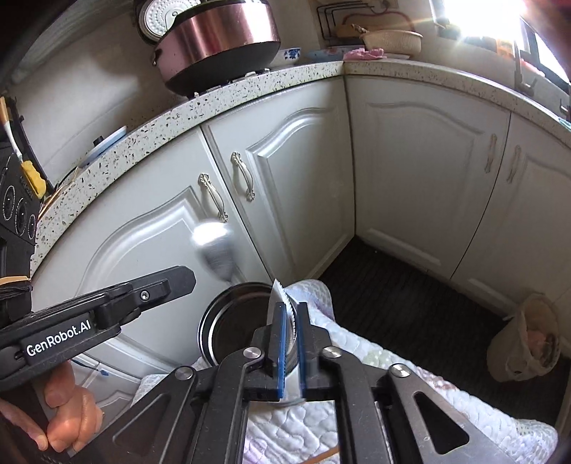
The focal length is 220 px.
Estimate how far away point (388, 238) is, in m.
0.803
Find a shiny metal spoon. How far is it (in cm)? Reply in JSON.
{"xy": [213, 237], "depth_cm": 40.4}
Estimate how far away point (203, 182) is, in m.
0.334
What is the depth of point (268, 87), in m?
0.310
